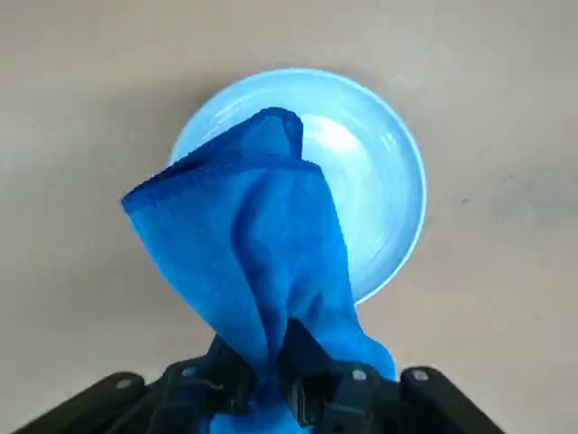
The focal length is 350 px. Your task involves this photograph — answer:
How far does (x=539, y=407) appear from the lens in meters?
0.362

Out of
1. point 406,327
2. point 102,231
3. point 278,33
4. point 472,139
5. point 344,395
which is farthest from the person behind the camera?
point 406,327

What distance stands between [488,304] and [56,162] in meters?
0.396

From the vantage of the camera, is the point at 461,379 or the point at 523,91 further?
the point at 461,379

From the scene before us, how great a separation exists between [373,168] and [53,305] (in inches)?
12.46

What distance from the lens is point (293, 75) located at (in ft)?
0.777

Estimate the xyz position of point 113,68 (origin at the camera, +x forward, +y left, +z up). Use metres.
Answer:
(0.257, 0.133, 0.113)

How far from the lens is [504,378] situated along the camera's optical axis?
1.148 ft

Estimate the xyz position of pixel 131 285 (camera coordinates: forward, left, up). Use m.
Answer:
(0.318, 0.147, -0.059)

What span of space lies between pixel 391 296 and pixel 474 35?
0.713 ft

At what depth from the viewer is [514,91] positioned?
260 millimetres

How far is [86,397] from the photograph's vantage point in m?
0.087

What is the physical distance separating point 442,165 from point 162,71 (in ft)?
0.751

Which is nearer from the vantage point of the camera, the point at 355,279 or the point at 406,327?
the point at 355,279

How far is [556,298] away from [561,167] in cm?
12.5

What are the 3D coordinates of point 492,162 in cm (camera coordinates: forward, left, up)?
(27.8, -16.1, 4.7)

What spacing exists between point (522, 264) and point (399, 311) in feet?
0.378

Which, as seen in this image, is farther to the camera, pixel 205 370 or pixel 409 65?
pixel 409 65

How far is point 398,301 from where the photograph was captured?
1.054ft

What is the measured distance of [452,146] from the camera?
0.901 ft

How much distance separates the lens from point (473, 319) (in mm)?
327

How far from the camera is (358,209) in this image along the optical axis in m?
0.285

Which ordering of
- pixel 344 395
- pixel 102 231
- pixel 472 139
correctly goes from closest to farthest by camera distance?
pixel 344 395
pixel 472 139
pixel 102 231
